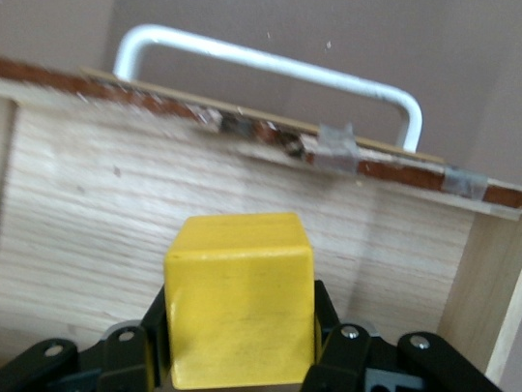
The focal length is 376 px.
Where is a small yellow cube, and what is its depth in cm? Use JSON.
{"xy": [239, 310], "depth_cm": 12.4}
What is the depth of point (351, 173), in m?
0.169
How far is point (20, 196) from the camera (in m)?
0.232
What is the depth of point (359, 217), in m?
0.242
